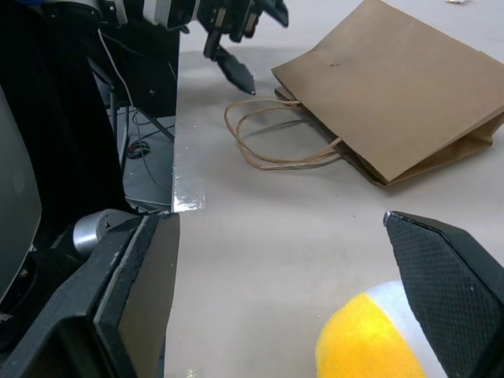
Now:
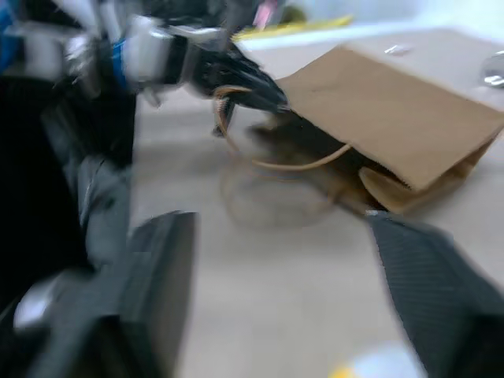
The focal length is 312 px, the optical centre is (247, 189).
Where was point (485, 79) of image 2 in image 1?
out of view
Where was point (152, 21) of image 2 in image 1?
out of view
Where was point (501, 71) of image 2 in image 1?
out of view
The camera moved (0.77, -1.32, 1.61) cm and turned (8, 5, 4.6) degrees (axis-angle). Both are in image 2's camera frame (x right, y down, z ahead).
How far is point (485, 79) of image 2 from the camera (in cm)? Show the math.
Same point in image 1: out of view, so can't triangulate
Estimated depth ≈ 47.8 cm
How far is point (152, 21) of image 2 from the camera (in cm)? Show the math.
Same point in image 1: out of view, so can't triangulate
Estimated depth ≈ 27.4 cm
